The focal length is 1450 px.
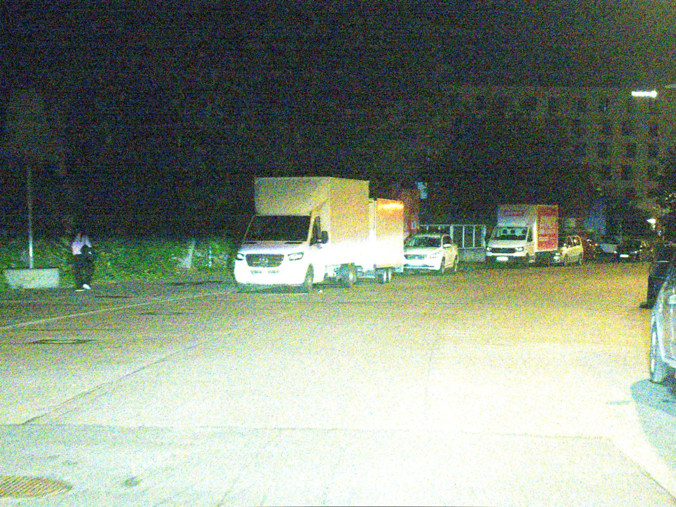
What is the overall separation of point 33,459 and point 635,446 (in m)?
4.62

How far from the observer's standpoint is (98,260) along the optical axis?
36628 mm

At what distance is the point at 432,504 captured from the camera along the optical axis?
8.62m

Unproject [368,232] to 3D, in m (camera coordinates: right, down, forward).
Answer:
(0.90, -0.62, 42.73)

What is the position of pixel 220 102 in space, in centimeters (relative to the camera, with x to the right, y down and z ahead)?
(-346, -443, 4265)

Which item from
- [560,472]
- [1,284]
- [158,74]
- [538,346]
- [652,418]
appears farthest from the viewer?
[158,74]

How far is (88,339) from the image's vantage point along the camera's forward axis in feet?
73.6

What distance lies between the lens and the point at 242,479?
930 centimetres

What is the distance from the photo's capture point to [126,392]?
48.2 ft

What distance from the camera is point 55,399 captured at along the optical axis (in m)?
14.1

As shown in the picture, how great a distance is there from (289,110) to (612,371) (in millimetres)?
29940

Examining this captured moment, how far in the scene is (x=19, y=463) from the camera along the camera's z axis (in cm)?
990

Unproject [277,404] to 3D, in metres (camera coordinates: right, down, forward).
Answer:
(-0.56, 1.41, 13.56)

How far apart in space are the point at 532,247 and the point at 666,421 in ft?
192

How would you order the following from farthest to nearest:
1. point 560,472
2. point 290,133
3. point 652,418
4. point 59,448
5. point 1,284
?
point 290,133 > point 1,284 > point 652,418 > point 59,448 > point 560,472

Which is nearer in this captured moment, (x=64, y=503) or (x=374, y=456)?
(x=64, y=503)

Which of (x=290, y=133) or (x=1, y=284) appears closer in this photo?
(x=1, y=284)

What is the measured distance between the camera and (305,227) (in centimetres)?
3927

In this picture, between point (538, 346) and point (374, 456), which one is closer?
point (374, 456)

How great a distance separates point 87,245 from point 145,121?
39.1 feet

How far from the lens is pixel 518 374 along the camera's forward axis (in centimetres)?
1724

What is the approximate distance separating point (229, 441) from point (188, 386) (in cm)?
412

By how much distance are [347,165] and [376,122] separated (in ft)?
8.42
